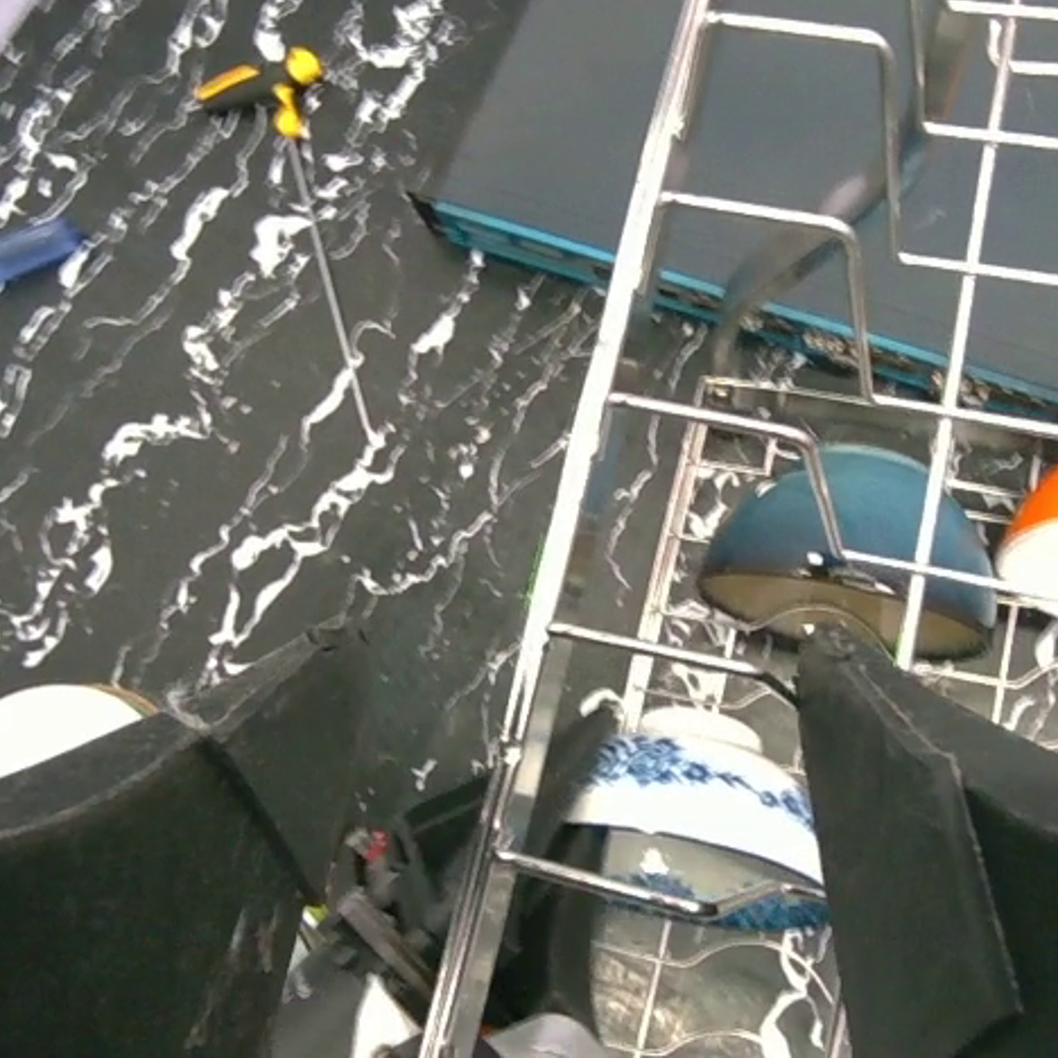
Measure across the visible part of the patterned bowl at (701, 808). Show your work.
Real size ≈ 6.4 cm
Opposite edges: (681, 708), (701, 897)
Size in the image = √((701 - 681)² + (897 - 708)²) = 190 px
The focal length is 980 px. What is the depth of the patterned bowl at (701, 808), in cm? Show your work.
Depth = focal length × real size / size in the image = 980 × 6.4 / 190 = 33.0 cm
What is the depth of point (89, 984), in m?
0.073
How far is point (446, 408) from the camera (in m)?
0.555
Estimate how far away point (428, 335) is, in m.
0.567
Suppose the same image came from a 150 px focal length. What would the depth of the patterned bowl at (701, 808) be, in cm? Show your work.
Depth = focal length × real size / size in the image = 150 × 6.4 / 190 = 5.1 cm
